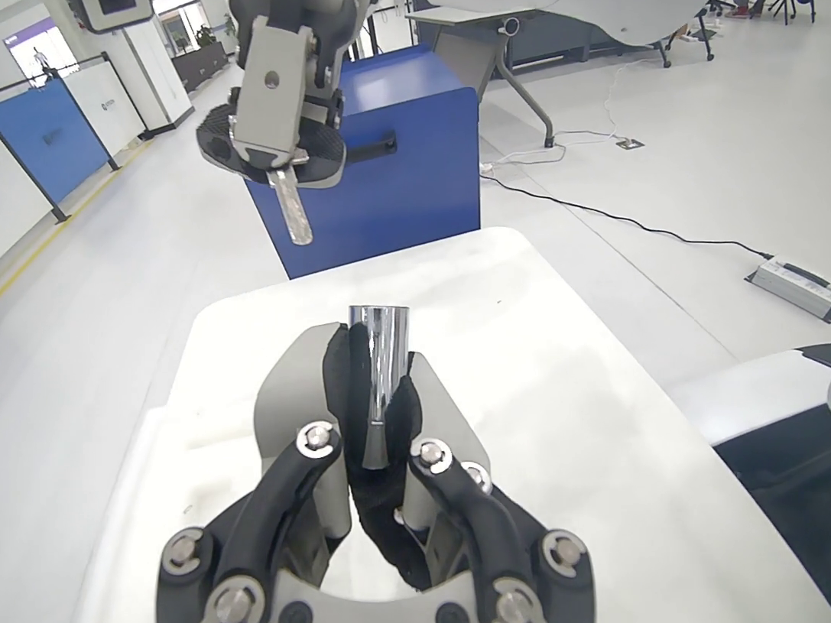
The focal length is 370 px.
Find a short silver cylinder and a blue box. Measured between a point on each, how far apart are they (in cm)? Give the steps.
Short silver cylinder: at (385, 323), depth ≈ 11.7 cm
Blue box: at (416, 195), depth ≈ 64.2 cm
Difference across the image ≈ 29.0 cm
Depth difference = 64.2 - 11.7 = 52.5 cm
Distance = √(difference across the image² + depth difference²) = √(29.0² + 52.5²) = 60.0 cm
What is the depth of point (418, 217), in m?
0.670
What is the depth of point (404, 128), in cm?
57.0
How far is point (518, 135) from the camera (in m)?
2.465
